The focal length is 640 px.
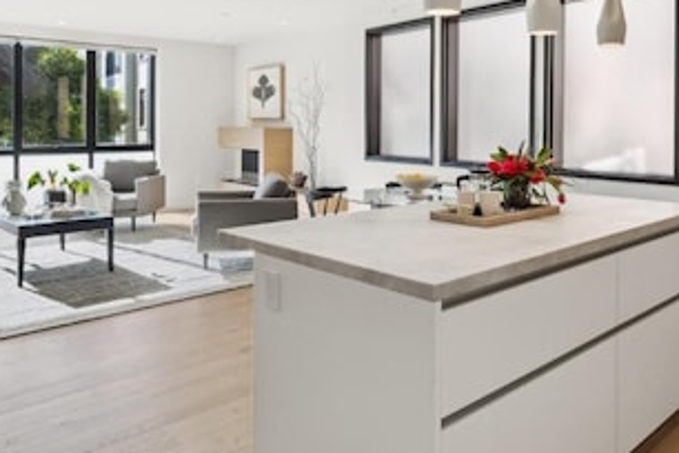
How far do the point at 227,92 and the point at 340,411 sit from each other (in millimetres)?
8006

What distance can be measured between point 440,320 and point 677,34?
3.42 m

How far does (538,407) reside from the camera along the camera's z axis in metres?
1.96

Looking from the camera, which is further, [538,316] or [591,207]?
[591,207]

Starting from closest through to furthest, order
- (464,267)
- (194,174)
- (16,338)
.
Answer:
(464,267)
(16,338)
(194,174)

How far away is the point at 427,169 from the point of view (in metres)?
6.28

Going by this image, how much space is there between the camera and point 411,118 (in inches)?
255

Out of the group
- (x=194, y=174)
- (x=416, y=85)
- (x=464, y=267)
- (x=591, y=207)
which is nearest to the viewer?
(x=464, y=267)

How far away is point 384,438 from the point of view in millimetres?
1766

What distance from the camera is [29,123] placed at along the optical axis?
8.03 meters

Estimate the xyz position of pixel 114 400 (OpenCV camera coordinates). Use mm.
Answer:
(-1040, 789, 3220)

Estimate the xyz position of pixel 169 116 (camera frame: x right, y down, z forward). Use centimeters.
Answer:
(-231, -155, 888)

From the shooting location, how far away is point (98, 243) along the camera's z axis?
6775 millimetres

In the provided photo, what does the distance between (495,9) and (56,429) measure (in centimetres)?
441

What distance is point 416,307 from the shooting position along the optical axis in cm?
163

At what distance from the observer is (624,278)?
2.34 meters

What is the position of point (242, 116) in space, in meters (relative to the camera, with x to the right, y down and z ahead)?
(-1.37, -1.61, 9.22)

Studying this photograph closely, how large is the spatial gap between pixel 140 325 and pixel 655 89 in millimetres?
3777

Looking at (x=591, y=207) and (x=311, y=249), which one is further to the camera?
(x=591, y=207)

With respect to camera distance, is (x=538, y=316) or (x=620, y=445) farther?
(x=620, y=445)

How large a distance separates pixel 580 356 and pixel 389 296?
824 millimetres

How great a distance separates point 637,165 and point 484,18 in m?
1.96

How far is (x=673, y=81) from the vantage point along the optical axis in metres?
4.11
